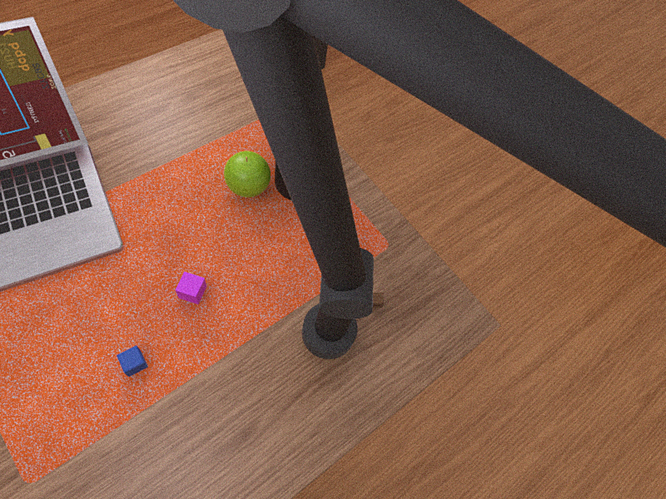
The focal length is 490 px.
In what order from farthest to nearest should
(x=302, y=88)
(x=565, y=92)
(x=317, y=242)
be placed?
1. (x=317, y=242)
2. (x=302, y=88)
3. (x=565, y=92)

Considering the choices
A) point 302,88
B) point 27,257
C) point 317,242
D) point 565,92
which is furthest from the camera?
point 27,257

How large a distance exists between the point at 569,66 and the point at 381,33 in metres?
2.61

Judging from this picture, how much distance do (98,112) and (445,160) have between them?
4.895ft

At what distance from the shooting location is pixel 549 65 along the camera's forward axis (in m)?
0.22

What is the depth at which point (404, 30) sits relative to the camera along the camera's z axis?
0.678 feet

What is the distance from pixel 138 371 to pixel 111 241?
200 millimetres

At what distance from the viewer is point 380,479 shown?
1.45 metres

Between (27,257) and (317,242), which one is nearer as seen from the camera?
(317,242)

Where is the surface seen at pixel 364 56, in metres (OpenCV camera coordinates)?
(0.014, -0.087, 0.220)

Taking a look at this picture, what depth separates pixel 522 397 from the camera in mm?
1611

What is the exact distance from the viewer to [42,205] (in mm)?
728

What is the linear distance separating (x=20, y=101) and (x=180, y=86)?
25.9 centimetres

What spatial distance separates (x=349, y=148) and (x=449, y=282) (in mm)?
1323

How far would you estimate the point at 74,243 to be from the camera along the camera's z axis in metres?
0.71

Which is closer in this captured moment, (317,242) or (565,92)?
(565,92)

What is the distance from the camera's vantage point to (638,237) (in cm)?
197.5

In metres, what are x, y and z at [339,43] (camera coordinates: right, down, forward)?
(0.003, -0.093, 0.219)

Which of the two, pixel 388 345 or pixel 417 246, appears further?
pixel 417 246

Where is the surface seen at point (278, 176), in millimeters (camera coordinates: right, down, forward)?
(-86, -115, 770)

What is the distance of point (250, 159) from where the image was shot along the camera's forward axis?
74.6 centimetres

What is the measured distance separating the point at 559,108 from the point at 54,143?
0.78 m

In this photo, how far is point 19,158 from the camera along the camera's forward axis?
755 millimetres
